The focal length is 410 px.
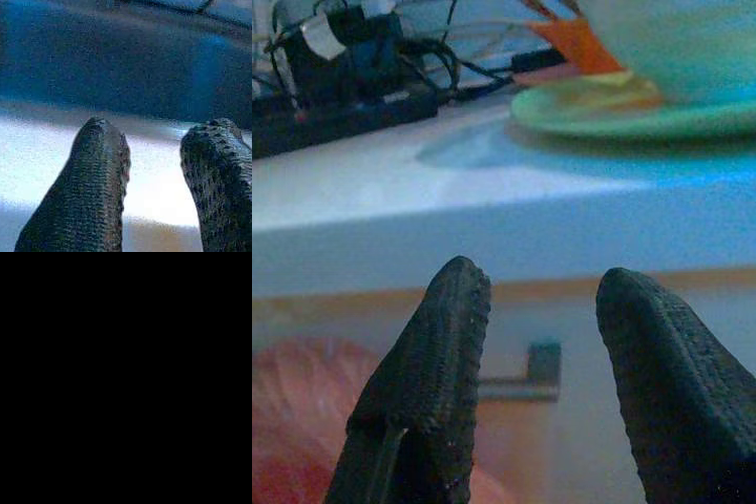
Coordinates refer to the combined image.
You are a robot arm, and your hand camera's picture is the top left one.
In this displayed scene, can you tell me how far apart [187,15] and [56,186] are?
0.560m

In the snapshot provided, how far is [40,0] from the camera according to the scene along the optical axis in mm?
519

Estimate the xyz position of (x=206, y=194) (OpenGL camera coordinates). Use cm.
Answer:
(1.7, -1.4, -8.4)

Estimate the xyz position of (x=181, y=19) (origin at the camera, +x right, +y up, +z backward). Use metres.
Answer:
(0.080, 0.154, -0.569)

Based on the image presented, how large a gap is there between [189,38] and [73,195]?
0.491 m

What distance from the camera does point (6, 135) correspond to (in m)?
0.169

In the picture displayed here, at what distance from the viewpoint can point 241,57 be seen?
0.516m

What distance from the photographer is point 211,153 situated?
8.2 centimetres

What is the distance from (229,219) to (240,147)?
16 mm

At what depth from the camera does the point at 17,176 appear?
0.148m

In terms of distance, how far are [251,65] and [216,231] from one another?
1.529 ft

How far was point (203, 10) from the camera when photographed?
611mm

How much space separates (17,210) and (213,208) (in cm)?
7.7

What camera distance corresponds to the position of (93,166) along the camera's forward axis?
0.076 metres

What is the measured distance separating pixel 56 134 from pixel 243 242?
125 millimetres

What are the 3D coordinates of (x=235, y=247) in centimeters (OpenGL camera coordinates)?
(1.8, -2.0, -6.7)

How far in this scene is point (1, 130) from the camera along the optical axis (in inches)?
6.77

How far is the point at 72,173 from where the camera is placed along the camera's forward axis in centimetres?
7.4
